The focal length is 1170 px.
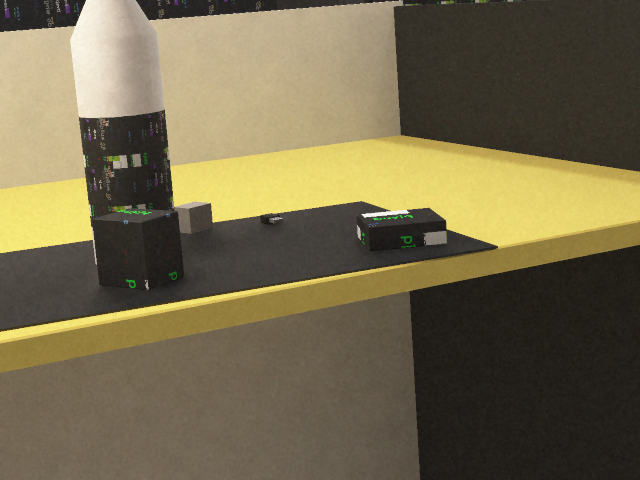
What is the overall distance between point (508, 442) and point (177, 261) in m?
0.991

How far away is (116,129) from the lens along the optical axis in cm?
117.1

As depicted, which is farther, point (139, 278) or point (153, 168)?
point (153, 168)

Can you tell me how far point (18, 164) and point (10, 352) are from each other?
89.4cm

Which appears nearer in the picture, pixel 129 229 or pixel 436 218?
pixel 129 229

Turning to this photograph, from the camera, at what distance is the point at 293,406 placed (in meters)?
2.110

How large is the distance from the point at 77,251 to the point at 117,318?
30.1 cm

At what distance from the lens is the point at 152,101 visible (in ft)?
3.886

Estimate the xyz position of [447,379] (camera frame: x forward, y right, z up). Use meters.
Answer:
(2.106, 0.229, -0.251)

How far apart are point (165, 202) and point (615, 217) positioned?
0.490m

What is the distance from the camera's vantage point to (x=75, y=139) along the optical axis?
1.858m

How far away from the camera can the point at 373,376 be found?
85.65 inches

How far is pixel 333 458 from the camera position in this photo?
7.102ft

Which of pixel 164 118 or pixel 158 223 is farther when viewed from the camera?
pixel 164 118

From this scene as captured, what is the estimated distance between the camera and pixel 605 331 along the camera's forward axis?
1681 millimetres

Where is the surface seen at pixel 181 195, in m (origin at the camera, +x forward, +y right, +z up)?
(1.637, -0.193, 0.062)

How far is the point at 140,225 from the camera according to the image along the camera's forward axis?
3.574ft
